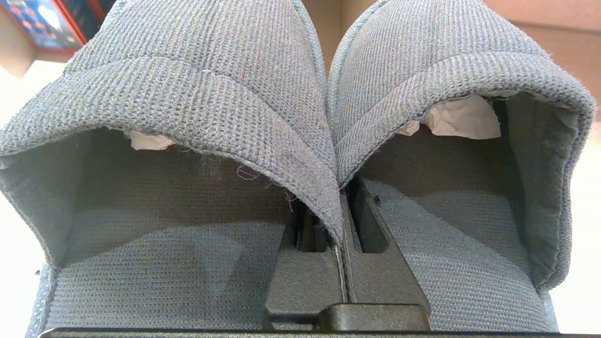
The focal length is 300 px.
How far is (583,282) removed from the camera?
0.716 m

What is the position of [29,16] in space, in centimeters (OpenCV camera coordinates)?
(-60.9, -34.2, 67.4)

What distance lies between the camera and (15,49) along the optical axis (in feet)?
2.305

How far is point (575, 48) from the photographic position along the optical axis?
101.6 centimetres

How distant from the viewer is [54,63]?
754 mm

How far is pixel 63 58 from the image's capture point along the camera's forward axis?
75.8 cm

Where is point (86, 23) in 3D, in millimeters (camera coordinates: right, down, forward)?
(-527, -357, 731)

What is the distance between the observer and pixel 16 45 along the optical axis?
0.704 m

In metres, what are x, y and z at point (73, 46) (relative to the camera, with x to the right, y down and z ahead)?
(-0.562, -0.303, 0.737)

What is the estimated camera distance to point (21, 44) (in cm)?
71.6

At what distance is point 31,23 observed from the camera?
68.9 centimetres

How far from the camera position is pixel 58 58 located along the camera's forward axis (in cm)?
75.7
